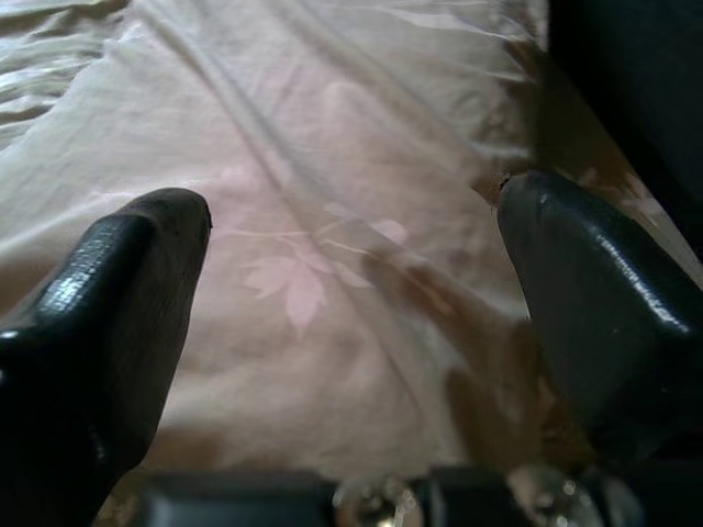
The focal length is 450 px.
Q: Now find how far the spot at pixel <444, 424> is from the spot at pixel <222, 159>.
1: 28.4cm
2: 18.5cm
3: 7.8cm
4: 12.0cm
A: 2
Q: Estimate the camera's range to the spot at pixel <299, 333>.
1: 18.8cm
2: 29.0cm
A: 1
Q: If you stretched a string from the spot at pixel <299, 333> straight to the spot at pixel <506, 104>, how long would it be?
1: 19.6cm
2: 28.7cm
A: 1
